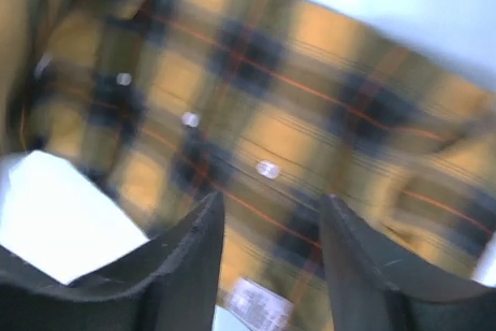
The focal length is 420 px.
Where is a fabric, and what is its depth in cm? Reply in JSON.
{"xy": [186, 75], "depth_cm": 40.1}
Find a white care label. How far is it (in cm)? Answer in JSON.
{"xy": [257, 306], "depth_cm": 34.8}
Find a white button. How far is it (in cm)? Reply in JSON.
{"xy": [266, 169], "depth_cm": 34.6}
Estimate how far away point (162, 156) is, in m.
0.412
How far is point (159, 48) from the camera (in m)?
0.414
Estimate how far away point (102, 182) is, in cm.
46.0
